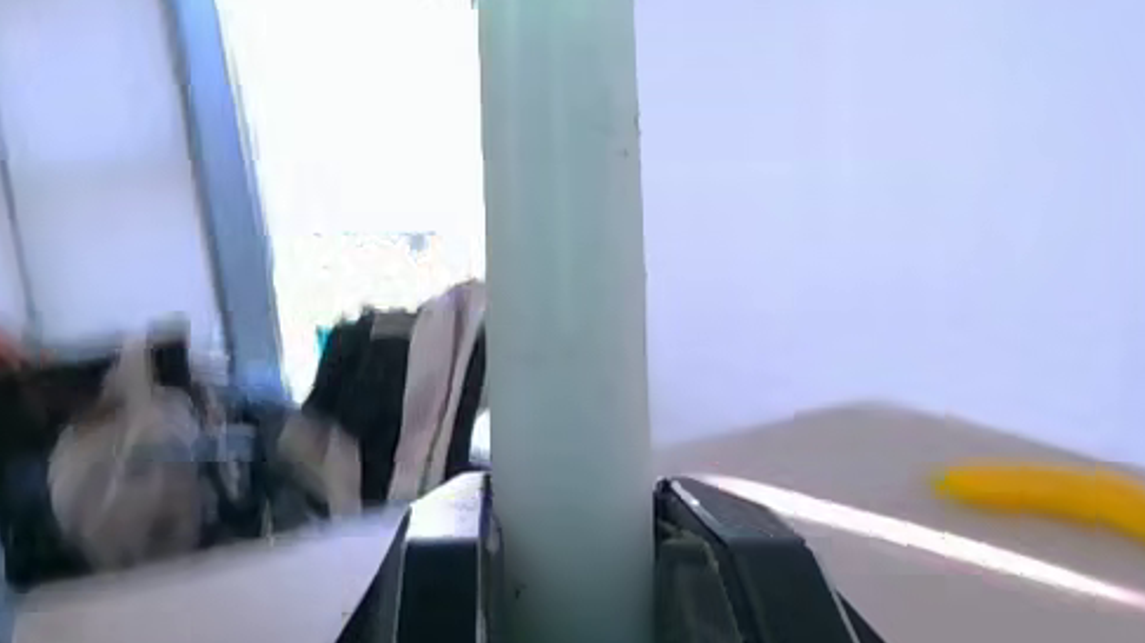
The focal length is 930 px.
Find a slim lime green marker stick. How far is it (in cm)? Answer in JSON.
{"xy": [568, 375], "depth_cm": 8.2}
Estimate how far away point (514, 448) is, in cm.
8.4
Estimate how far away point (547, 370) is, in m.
0.08
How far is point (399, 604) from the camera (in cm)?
7.1
